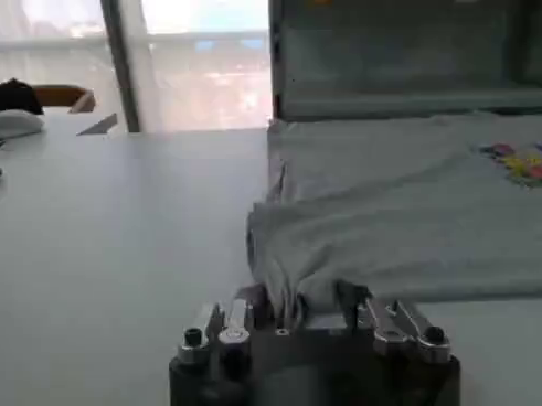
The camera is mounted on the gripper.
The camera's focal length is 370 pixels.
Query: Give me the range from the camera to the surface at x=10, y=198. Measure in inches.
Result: 14.1 in.
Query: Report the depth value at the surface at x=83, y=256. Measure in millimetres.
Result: 264 mm.
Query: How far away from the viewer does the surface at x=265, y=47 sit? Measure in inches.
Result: 63.6 in.
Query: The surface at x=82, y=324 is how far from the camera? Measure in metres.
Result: 0.204 m.
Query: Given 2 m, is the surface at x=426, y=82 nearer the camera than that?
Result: Yep.
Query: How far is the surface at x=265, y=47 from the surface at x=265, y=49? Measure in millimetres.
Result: 5 mm.
